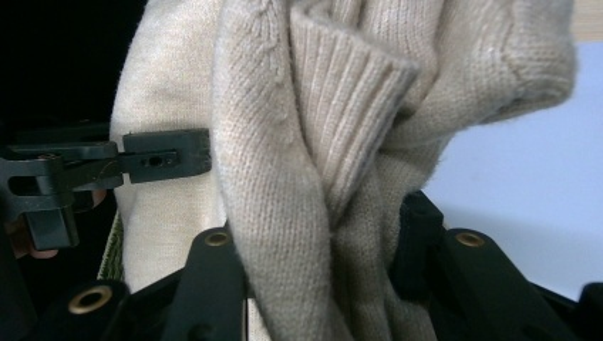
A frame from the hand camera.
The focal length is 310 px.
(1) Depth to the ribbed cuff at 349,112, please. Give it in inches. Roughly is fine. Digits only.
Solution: 3
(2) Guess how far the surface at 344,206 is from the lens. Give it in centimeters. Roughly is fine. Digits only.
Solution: 7
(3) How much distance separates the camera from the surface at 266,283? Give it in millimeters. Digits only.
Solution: 65
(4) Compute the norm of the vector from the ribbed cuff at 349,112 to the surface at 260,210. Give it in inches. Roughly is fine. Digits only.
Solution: 1
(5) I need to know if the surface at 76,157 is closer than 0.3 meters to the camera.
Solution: Yes.
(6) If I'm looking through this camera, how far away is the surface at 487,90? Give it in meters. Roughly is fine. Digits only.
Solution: 0.06
